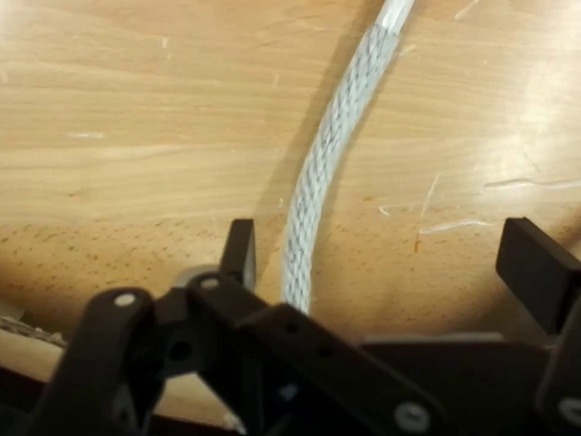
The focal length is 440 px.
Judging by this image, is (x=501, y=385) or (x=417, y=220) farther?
(x=417, y=220)

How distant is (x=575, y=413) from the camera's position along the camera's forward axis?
68 millimetres

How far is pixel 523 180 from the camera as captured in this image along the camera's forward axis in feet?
0.777

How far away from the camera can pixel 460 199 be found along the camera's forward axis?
0.239 m

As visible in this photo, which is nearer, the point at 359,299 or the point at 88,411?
the point at 88,411

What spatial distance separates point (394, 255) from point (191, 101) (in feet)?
0.450

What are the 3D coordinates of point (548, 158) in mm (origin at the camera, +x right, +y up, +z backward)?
(139, 32, -233)

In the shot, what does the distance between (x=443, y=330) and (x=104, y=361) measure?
0.763ft

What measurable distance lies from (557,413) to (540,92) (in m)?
0.200

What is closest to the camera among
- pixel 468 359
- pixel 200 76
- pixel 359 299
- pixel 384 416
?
pixel 384 416

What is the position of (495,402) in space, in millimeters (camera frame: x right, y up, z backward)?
(37, -33, -79)

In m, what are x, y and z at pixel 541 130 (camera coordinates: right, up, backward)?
(0.132, 0.046, -0.227)

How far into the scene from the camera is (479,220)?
0.802ft

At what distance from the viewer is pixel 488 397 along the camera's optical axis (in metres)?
0.080

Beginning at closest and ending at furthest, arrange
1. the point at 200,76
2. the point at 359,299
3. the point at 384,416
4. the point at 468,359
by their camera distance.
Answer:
the point at 384,416
the point at 468,359
the point at 200,76
the point at 359,299

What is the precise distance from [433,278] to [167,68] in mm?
183

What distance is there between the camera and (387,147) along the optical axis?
0.747 ft

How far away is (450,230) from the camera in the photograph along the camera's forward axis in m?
0.246

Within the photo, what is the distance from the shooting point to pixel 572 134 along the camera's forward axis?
0.751 feet

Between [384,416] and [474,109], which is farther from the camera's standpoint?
[474,109]

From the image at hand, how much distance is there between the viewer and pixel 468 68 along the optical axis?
0.214m

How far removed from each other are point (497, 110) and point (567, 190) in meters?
0.065

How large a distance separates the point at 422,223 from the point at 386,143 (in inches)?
1.99
